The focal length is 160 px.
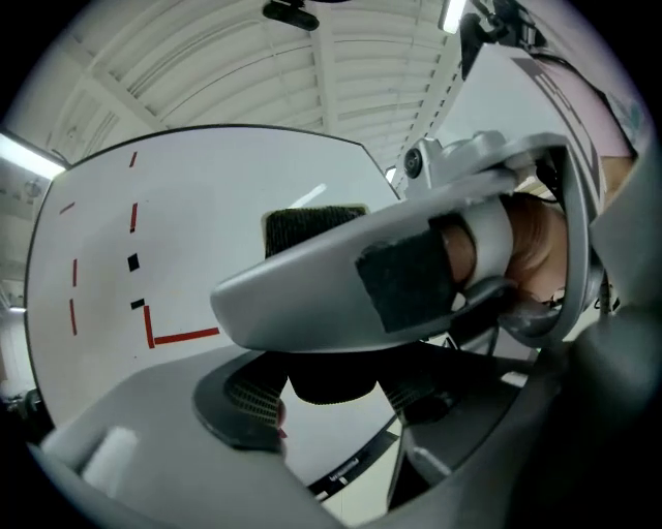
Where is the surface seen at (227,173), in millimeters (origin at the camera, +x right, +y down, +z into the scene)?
(-230, -199, 282)

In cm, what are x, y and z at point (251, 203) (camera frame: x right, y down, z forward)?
(-16.1, -12.1, 28.9)

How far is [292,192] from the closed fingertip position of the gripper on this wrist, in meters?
0.336

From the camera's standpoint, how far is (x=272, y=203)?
31.2 cm

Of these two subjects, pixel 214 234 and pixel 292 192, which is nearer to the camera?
pixel 214 234

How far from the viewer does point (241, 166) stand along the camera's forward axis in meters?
0.304

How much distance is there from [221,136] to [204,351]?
504mm

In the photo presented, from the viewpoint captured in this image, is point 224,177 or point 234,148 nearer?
point 224,177

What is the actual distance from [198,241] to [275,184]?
210 millimetres

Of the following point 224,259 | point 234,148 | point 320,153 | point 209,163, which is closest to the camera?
point 224,259

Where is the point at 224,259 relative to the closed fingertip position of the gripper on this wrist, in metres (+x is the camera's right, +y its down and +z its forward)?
(-0.184, -0.057, 0.122)

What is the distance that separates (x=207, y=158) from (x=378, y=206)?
1.660 feet

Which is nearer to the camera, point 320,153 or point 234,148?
point 234,148

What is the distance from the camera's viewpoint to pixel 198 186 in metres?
0.243

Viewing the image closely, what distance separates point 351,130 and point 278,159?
2218 millimetres

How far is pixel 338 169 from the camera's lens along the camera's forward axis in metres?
0.469

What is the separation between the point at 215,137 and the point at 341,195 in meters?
0.392

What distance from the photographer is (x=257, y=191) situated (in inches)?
11.93

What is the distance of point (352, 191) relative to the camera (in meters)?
0.457

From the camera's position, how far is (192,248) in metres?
0.210

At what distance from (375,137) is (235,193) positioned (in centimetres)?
279.7

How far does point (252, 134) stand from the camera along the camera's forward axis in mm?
356

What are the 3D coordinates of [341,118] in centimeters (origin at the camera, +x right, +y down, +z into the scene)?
(14.4, -184.6, 157.8)

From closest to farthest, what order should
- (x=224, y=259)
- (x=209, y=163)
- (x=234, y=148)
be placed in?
(x=224, y=259), (x=209, y=163), (x=234, y=148)

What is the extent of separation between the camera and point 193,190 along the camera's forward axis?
236 millimetres
